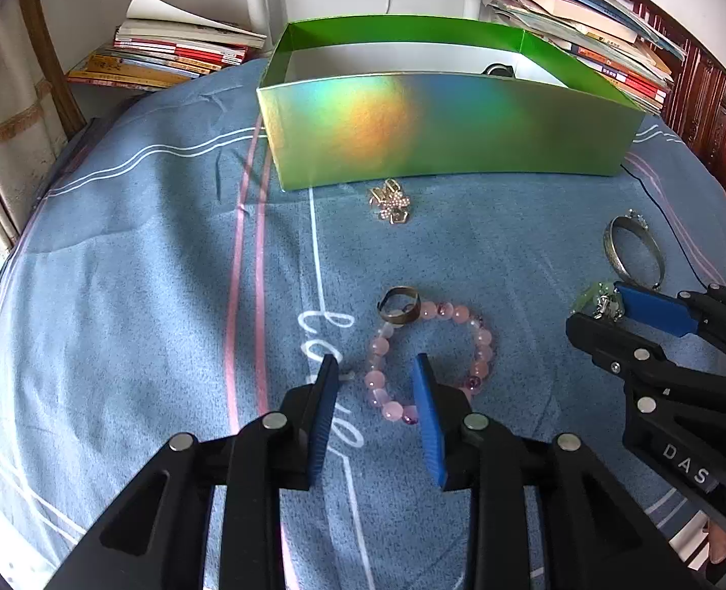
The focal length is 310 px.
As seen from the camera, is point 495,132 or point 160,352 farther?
point 495,132

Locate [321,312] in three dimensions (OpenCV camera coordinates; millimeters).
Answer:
(-19, 8, 146)

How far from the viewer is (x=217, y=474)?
6.6cm

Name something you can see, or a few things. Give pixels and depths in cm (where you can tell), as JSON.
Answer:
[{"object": "pink bead bracelet", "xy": [375, 380]}, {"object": "blue striped bedsheet", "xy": [145, 276], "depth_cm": 16.1}, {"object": "dark bronze ring", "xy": [399, 304]}]

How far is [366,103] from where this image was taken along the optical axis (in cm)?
13.8

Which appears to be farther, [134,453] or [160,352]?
[160,352]

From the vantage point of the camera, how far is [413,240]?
0.16 m

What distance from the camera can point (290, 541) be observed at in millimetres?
93

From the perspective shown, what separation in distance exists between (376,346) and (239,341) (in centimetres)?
6.4

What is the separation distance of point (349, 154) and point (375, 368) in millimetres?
118

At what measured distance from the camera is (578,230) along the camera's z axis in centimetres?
16.6

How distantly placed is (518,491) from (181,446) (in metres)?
0.08

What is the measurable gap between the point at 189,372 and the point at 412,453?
0.353 ft

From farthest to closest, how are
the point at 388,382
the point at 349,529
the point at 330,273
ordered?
the point at 330,273
the point at 388,382
the point at 349,529

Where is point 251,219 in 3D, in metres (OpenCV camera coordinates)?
(-0.067, -0.044, 0.175)

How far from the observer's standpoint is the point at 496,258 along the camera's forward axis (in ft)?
0.52

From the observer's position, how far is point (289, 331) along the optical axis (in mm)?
141

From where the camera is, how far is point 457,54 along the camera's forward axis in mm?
264
